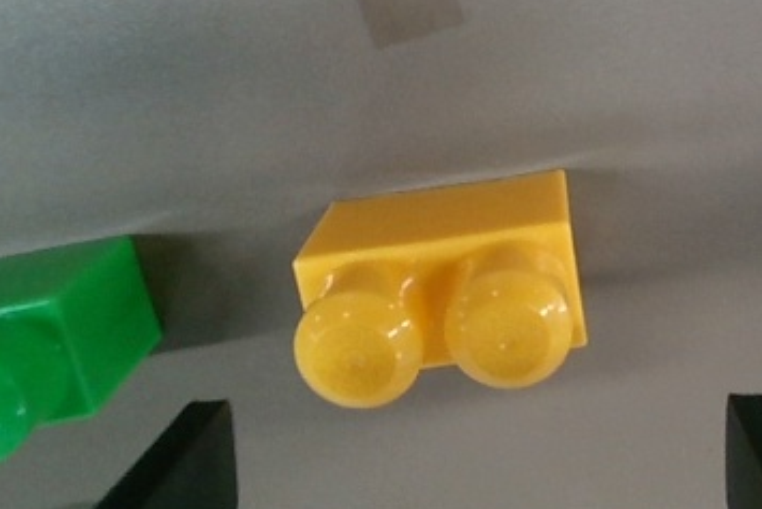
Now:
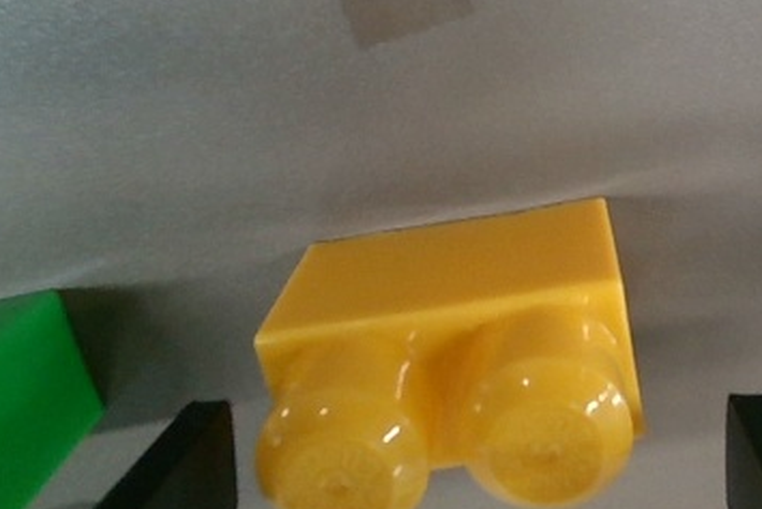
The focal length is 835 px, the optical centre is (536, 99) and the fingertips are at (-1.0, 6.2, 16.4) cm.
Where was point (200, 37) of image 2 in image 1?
[253, 37]
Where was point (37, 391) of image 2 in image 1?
[116, 312]
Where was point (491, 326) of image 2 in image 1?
[471, 255]
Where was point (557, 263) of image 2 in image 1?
[522, 211]
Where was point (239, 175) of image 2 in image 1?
[278, 145]
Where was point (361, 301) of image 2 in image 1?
[373, 238]
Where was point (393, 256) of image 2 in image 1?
[398, 210]
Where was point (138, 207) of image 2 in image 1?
[198, 170]
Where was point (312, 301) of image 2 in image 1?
[335, 238]
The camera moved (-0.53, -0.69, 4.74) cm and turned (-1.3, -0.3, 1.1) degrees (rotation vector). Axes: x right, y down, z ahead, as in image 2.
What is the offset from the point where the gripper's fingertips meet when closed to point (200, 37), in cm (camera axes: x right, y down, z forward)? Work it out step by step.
In image 1: (253, 37)
Lens distortion: small
Corrected for the turn = (253, 37) rotated by (1.3, 0.3, -1.1) degrees = (256, 23)
Disparity in x = 256 − 200 = 56 px
Pixels from centre = 256 − 536 = -280 px
Depth = (focal length × move right − pixels from centre × move ahead) ÷ disparity = (835 × (-0.53) − (-280) × 4.74) ÷ 56 = (-442.55 − (-1327.2)) ÷ 56 = 884.65 ÷ 56 = 15.8 cm
Right of the camera = (x − centre x) × depth ÷ focal length = (200 − 536) × 15.8 ÷ 835 = -6.4 cm
Down from the camera = (y − centre y) × depth ÷ focal length = (37 − 99) × 15.8 ÷ 835 = -1.2 cm
Offset = (right, down, depth) − fingertips = (-6.4, -1.2, 15.8) − (-1.0, 6.2, 16.4) = (-5.4, -7.4, -0.6) cm
Would the fingertips close on that exact spot? no
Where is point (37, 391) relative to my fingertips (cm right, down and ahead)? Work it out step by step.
In image 1: (116, 312)
Lens distortion: small
Corrected for the turn = (116, 312) rotated by (1.3, 0.3, -1.1) degrees = (128, 299)
Disparity in y = 299 − 391 = -92 px
Pixels from centre = 299 − 99 = 200 px
Depth = (focal length × move down − pixels from centre × move ahead) ÷ disparity = (835 × (-0.69) − 200 × 4.74) ÷ (-92) = (-576.15 − 948) ÷ (-92) = -1524.15 ÷ (-92) = 16.6 cm
Right of the camera ≈ -10.1 cm
Down from the camera ≈ 5.9 cm
Offset = (right, down, depth) − fingertips = (-10.1, 5.9, 16.6) − (-1.0, 6.2, 16.4) = (-9.1, -0.3, 0.2) cm
Would the fingertips close on that exact spot? no
